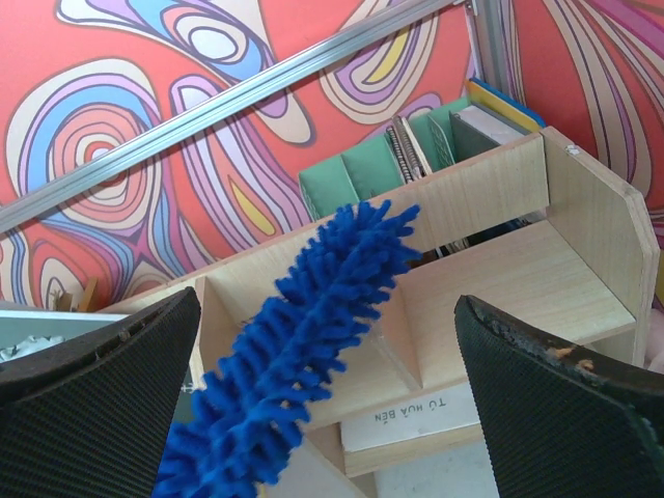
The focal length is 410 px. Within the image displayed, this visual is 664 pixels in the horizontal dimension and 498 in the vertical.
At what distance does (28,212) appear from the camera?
64.8 cm

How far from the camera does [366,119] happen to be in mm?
691

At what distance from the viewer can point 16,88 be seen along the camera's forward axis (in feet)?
1.90

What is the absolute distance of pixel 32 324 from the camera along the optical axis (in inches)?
15.17

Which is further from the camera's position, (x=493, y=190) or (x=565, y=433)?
(x=493, y=190)

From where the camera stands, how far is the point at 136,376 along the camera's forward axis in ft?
0.34

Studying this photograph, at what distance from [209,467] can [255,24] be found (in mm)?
573

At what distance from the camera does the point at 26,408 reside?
67mm

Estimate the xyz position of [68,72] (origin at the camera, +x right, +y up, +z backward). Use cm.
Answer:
(-37.2, 25.8, -57.9)

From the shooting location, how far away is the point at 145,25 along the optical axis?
1.841 feet

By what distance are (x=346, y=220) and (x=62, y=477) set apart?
0.726ft

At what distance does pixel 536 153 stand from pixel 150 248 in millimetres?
664

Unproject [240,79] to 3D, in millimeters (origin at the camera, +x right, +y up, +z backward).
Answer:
(-137, 264, -620)

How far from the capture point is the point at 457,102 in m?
0.68

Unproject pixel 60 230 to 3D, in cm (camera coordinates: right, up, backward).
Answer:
(-47.1, 4.0, -71.0)

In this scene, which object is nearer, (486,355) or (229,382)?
(486,355)

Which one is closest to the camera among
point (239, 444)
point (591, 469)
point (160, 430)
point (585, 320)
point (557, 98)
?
point (591, 469)

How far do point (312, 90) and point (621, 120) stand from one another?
0.42m

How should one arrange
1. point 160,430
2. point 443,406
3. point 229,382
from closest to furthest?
point 160,430, point 229,382, point 443,406

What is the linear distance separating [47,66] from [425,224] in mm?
566

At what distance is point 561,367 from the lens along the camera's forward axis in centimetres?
8.2

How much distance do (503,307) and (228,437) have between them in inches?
11.21

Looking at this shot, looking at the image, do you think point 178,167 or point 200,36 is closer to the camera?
point 200,36
